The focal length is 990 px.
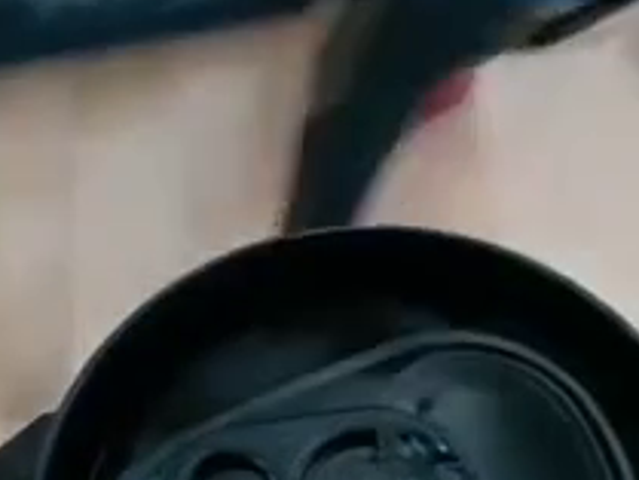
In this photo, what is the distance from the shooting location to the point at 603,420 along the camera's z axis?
8.9 centimetres

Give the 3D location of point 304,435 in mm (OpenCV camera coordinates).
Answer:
(-1, 18, 89)

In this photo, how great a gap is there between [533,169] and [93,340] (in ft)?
0.56

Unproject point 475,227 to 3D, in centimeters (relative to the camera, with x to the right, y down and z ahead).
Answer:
(5.4, -0.4, 35.7)

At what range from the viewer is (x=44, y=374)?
0.33 meters

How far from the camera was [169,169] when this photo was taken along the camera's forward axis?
0.39 meters

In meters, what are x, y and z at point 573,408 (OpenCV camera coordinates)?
(0.023, 0.015, 0.090)

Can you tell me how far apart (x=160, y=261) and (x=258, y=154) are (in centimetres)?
6.3

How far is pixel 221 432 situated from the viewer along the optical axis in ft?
0.29

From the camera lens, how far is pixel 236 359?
96 mm

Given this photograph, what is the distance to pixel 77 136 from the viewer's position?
412 mm

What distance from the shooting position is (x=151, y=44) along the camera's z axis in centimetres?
45.1

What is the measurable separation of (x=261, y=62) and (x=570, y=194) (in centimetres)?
14.7

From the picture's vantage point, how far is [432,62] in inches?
7.02

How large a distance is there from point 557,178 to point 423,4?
207 millimetres

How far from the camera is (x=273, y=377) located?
0.09m
